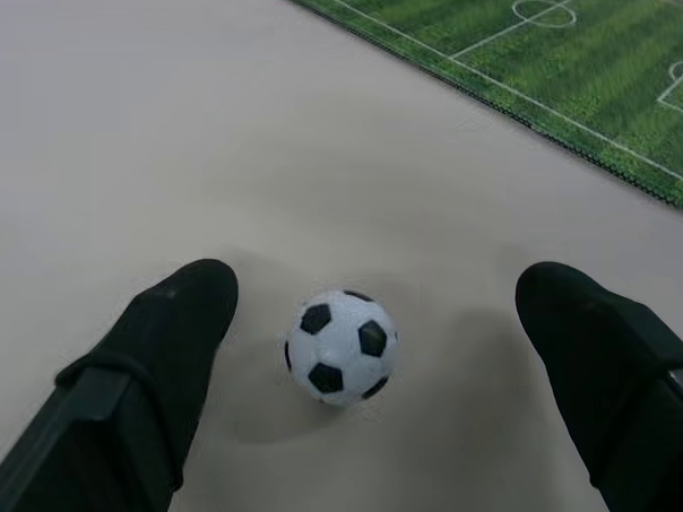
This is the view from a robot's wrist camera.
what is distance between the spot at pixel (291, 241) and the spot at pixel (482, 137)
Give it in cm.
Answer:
Best guess: 8.1 cm.
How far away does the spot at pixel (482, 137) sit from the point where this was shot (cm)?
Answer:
I'd estimate 15.6 cm.
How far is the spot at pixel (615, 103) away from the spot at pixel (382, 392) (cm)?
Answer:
Straight line: 15.2 cm.
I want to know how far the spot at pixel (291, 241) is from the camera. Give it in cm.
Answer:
Estimated at 12.1 cm.
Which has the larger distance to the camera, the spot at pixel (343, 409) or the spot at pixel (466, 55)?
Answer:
The spot at pixel (466, 55) is deeper.
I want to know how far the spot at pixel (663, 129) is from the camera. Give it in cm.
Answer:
The camera is 16.1 cm from the spot at pixel (663, 129).
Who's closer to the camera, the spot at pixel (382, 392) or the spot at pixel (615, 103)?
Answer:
The spot at pixel (382, 392) is the nearer one.
